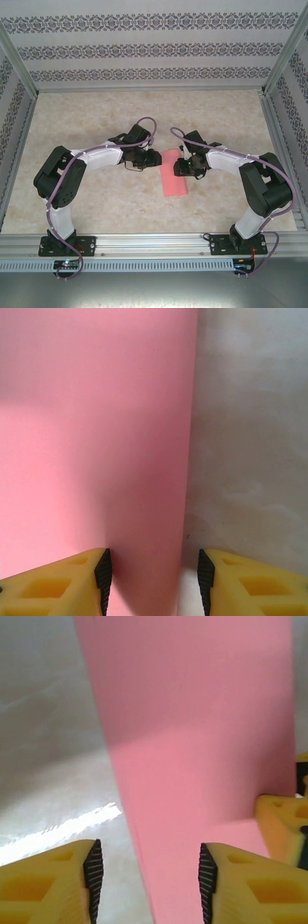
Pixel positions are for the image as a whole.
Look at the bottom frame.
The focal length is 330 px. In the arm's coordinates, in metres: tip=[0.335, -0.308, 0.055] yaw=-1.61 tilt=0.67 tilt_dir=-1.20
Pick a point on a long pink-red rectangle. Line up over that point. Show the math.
Long pink-red rectangle: at (188, 718)
Spot straight below the gripper: (90, 810)
Error right in the image ≈ 0.046 m
Error up in the image ≈ 0.032 m
Image right, in the arm's axes = (cos(yaw), sin(yaw)) = (cos(-1.61), sin(-1.61)) = (-0.039, -0.999)
Image up, in the arm's axes = (-sin(yaw), cos(yaw)) = (0.999, -0.039)
Move = error right × image right + error up × image up = 0.046 × (-0.039, -0.999) + 0.032 × (0.999, -0.039) = (0.030, -0.047) m
Target = tip + move = (0.335, -0.308) + (0.030, -0.047) = (0.365, -0.355) m
Length of the move = √(0.030² + (-0.047)²) = 0.056 m
Lined up already (within 0.02 m)? 0.056 ≥ 0.02, so no
